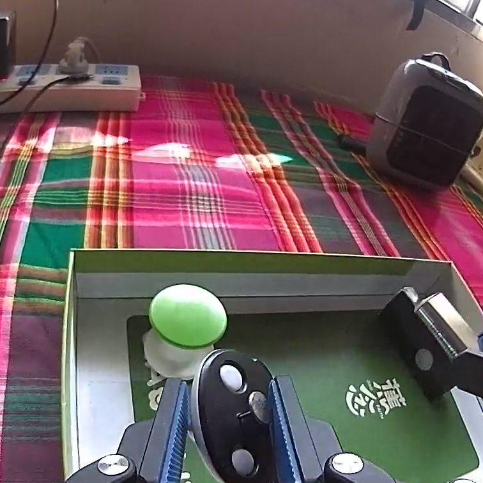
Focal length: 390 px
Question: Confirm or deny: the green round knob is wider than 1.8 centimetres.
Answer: Yes.

